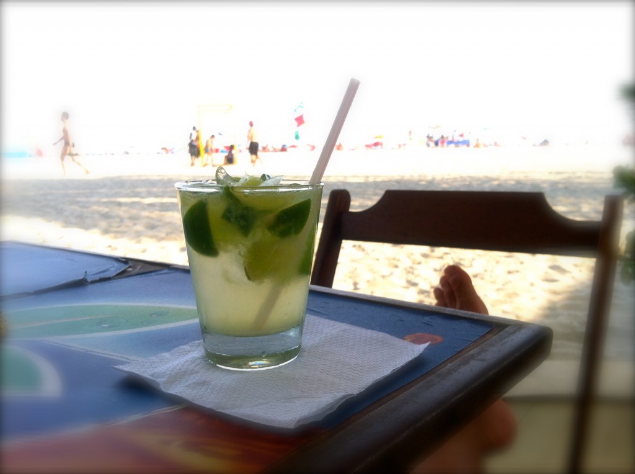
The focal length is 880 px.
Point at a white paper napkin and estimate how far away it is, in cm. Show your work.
Pixel: (289, 383)
Edges: (119, 368), (426, 345)
Size in the image = √((426 − 119)² + (368 − 345)²) = 308 px
Actual size ≈ 16.7 cm
Depth = focal length × actual size / size in the image = 880 × 16.7 / 308 = 47.7 cm
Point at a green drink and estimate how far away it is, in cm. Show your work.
Pixel: (249, 265)
Edges: (247, 177), (253, 368)
Size in the image = √((253 − 247)² + (368 − 177)²) = 191 px
Actual size ≈ 10.8 cm
Depth = focal length × actual size / size in the image = 880 × 10.8 / 191 = 49.8 cm
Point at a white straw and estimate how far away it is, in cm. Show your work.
Pixel: (334, 132)
Edges: (314, 183), (355, 79)
Size in the image = √((355 − 314)² + (183 − 79)²) = 112 px
Actual size ≈ 6.9 cm
Depth = focal length × actual size / size in the image = 880 × 6.9 / 112 = 54.2 cm
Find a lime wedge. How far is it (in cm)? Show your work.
Pixel: (199, 230)
Edges: (192, 205), (207, 255)
Size in the image = √((207 − 192)² + (255 − 205)²) = 52 px
Actual size ≈ 3.0 cm
Depth = focal length × actual size / size in the image = 880 × 3.0 / 52 = 50.8 cm
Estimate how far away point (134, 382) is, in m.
0.471
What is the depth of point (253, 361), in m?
0.490
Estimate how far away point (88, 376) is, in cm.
48.1
